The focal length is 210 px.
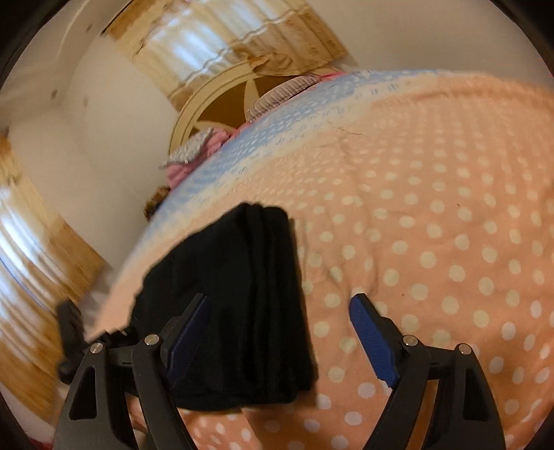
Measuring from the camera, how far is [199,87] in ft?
4.60

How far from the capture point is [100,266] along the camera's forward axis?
51.69 inches

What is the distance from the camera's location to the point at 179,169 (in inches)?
54.64

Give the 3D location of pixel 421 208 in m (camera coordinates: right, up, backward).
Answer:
(0.093, 0.020, -0.118)

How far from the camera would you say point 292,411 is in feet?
0.31

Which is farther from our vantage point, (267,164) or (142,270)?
(142,270)

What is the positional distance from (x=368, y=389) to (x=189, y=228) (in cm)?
46.8

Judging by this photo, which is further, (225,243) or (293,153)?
(293,153)

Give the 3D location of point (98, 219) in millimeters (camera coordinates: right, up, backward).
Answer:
(-1695, 174, -1449)

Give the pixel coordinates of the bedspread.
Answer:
[432,225]

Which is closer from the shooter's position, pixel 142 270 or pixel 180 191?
pixel 142 270

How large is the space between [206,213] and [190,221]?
0.294ft

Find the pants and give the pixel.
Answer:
(239, 294)

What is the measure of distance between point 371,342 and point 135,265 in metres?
0.80

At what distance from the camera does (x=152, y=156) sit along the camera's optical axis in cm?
175.0

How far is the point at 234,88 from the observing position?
142.1 centimetres

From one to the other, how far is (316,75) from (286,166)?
1.57 metres

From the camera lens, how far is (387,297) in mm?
102

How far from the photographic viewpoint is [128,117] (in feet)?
4.84
